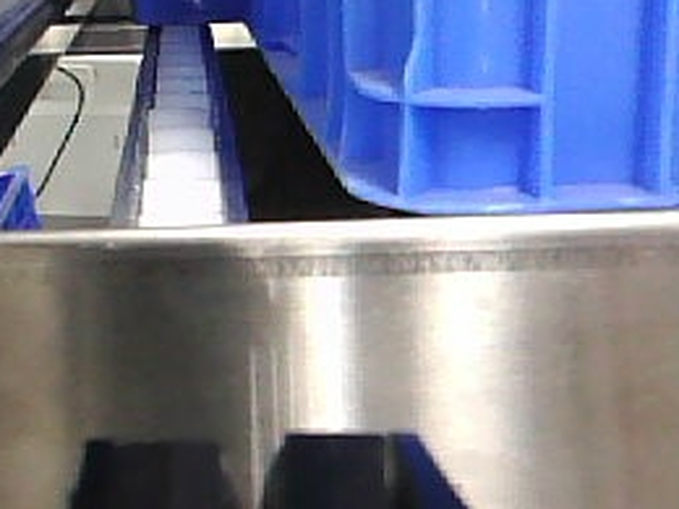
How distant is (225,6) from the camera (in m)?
0.706

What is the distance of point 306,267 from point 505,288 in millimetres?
38

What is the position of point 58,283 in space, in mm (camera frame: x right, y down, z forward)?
(-49, 5, 222)

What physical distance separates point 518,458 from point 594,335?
2.7 centimetres

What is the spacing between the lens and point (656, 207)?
0.935ft

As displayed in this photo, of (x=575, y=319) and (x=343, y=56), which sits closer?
(x=575, y=319)

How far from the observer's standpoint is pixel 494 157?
0.945 ft

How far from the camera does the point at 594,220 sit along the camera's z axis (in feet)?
0.736

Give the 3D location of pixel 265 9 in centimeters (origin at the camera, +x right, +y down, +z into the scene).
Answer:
(-3.3, -10.9, 56.6)

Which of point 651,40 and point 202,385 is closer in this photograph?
point 202,385

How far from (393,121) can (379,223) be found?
6.4 centimetres

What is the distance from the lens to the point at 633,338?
0.800 feet

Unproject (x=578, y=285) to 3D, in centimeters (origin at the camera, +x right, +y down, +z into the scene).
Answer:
(4.4, 0.6, 24.3)

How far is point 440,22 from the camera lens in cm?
28.0

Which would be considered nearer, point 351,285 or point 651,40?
point 351,285

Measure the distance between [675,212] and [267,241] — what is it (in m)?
0.069

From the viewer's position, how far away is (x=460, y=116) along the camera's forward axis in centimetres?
28.4

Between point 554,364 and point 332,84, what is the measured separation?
12.4 centimetres

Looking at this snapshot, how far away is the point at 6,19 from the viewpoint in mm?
562

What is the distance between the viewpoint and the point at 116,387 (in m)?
0.230

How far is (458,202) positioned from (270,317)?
7.2 centimetres
